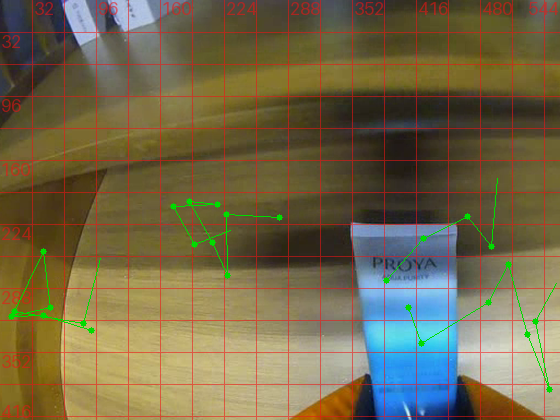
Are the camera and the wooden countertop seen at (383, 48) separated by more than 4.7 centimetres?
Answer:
Yes
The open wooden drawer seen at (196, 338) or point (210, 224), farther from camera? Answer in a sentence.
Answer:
The farther one is point (210, 224).
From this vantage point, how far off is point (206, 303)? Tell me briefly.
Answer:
20.0 centimetres from the camera.
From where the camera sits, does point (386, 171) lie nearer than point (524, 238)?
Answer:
No
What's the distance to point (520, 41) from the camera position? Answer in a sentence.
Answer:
The camera is 10.0 centimetres from point (520, 41).
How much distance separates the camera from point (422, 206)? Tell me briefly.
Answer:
About 19.0 centimetres.
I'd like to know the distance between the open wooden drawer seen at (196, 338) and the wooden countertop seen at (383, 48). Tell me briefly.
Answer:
About 18.7 centimetres.
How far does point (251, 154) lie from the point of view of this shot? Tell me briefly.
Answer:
Looks like 25.0 centimetres.
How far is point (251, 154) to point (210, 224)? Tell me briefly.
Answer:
Around 6.2 centimetres.
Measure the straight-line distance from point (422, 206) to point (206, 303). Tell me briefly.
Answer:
About 14.1 centimetres.
